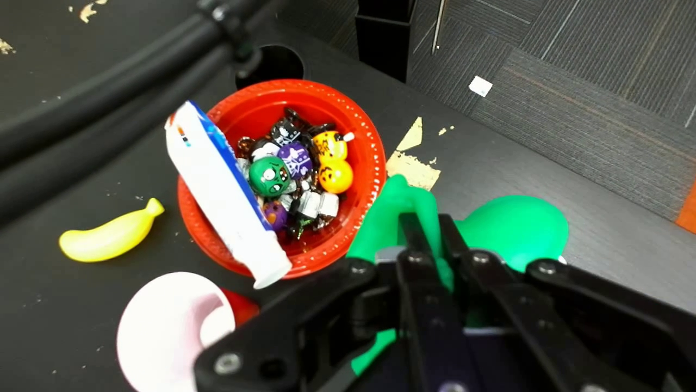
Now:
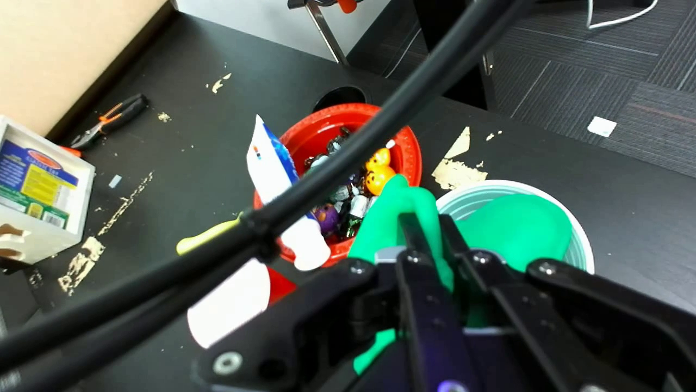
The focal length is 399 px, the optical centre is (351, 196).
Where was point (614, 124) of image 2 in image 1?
[490, 85]
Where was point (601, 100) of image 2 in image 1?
[482, 61]
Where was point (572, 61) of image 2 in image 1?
[461, 17]
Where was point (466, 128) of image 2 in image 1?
[418, 119]
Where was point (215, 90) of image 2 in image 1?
[85, 18]
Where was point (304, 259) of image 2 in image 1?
[264, 280]
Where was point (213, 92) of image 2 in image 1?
[83, 20]
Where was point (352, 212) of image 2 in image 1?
[305, 212]
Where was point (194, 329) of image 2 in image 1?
[130, 378]
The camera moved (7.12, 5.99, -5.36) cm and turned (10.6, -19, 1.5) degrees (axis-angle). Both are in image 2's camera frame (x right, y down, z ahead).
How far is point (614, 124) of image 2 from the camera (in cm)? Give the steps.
In image 1: (490, 85)
Lens distortion: small
Corrected for the turn = (490, 85) rotated by (-10.6, 19, -1.5) degrees = (653, 142)
Shift in x = 653 - 614 = 39 px
Pixels from centre = 653 - 351 = 302 px
Depth = (focal length · move right - pixels from centre · move ahead) / shift = (399 · 7.12 - 302 · (-5.36)) / 39 = (2840.88 - (-1618.72)) / 39 = 4459.6 / 39 = 114.3 cm
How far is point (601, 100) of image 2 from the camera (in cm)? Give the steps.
In image 1: (482, 61)
Lens distortion: small
Corrected for the turn = (482, 61) rotated by (-10.6, 19, -1.5) degrees = (638, 117)
Shift in x = 638 - 601 = 37 px
Pixels from centre = 638 - 351 = 287 px
Depth = (focal length · move right - pixels from centre · move ahead) / shift = (399 · 7.12 - 287 · (-5.36)) / 37 = (2840.88 - (-1538.32)) / 37 = 4379.2 / 37 = 118.4 cm
